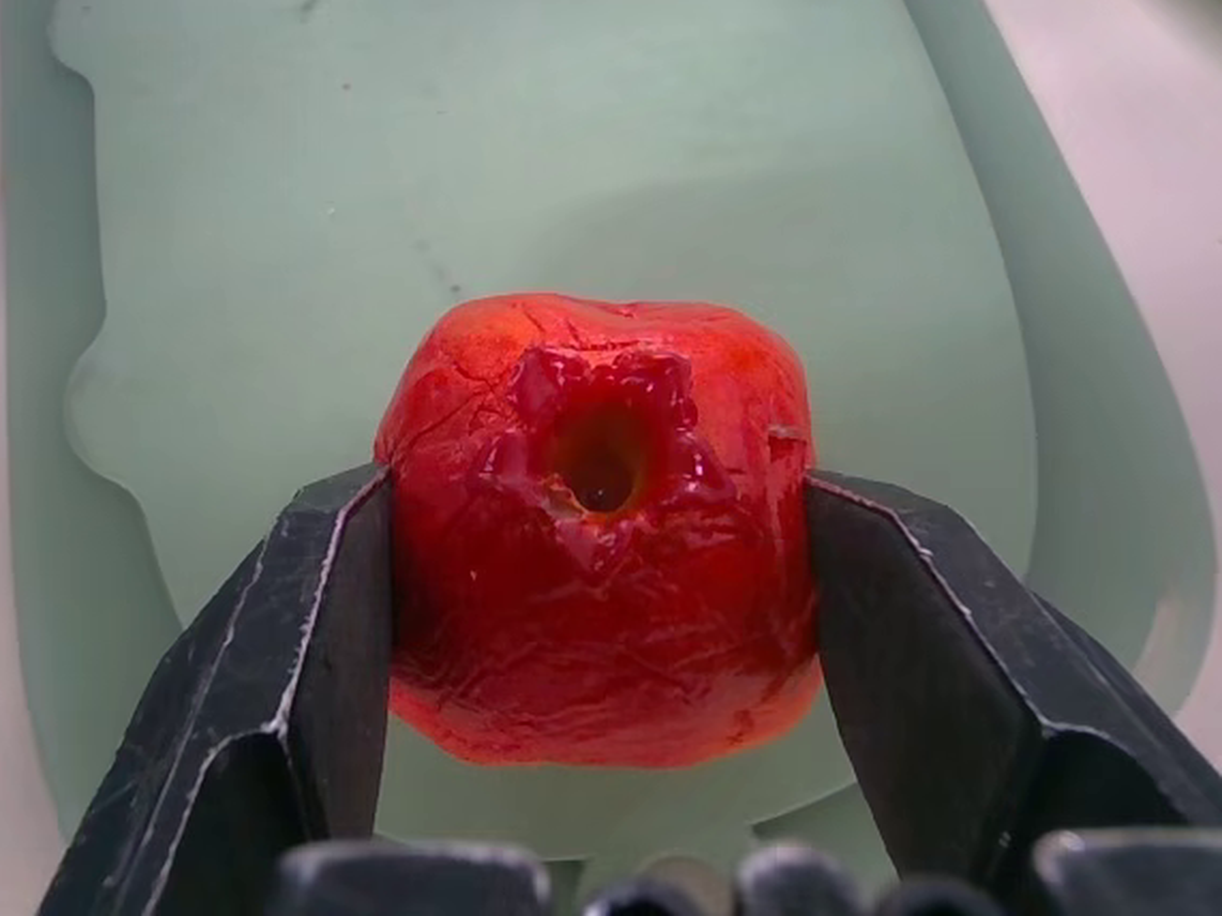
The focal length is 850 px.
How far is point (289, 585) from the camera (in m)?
0.07
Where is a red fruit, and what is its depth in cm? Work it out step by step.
Position in the image: (602, 461)
Opposite edges: (589, 302), (602, 762)
Span in pixels = sqrt((602 - 589)^2 + (762 - 302)^2) = 460 px
Real span: about 5.1 cm
Distance from the camera = focal length * real span / span in pixels = 850 * 5.1 / 460 = 9.4 cm
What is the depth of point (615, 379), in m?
0.09
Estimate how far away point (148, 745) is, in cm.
5.9
